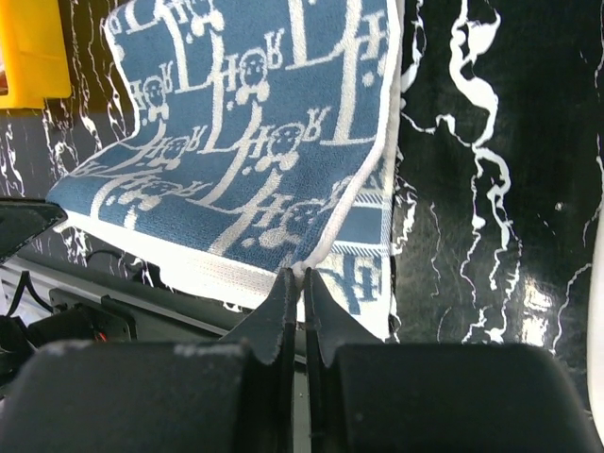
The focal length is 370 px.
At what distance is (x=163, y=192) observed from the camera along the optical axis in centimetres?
23.3

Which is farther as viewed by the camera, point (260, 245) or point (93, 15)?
point (93, 15)

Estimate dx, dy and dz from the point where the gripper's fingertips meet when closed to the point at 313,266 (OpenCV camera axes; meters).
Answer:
(0.005, -0.004, 0.011)

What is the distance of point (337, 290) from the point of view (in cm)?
26.5

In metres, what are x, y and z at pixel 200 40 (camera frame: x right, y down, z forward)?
(-0.080, -0.144, 0.277)

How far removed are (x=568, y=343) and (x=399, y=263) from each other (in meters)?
0.100

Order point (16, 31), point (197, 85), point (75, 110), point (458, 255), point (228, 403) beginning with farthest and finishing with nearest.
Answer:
1. point (75, 110)
2. point (16, 31)
3. point (197, 85)
4. point (458, 255)
5. point (228, 403)

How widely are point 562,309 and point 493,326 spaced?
3.8 cm

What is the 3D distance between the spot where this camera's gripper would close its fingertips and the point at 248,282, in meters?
0.033

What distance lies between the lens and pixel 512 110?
0.189 meters

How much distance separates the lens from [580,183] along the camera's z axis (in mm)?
180

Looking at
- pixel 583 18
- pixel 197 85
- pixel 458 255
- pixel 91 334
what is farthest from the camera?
pixel 91 334

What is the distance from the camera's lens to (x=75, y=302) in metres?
0.496

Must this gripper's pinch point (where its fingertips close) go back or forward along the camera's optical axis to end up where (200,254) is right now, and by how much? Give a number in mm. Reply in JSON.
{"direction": "forward", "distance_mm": 33}

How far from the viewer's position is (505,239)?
20.4cm

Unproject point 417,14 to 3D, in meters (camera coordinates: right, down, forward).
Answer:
(0.062, -0.120, 0.203)

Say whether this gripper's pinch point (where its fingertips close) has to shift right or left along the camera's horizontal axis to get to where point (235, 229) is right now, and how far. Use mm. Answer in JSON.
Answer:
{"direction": "left", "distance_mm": 34}

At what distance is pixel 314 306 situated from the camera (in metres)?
0.103

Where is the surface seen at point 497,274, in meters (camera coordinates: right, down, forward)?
(0.110, 0.025, 0.210)

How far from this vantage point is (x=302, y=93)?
0.239 meters

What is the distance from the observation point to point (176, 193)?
23.3 centimetres

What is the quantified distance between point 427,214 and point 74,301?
491 mm

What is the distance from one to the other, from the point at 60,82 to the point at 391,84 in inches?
14.52

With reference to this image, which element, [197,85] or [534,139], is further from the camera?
[197,85]

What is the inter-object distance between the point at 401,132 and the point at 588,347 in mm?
154

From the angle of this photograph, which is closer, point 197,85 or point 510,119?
point 510,119

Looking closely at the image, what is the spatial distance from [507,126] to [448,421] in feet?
0.656
